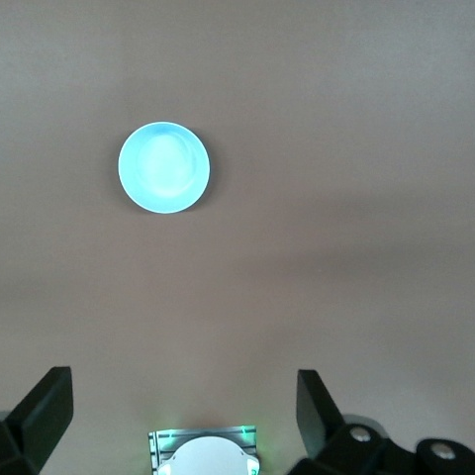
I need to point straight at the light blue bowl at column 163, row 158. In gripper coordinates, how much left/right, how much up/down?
Shift 6 cm to the left and 13 cm up.

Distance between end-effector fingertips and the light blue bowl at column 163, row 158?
I'd put it at 42 cm.

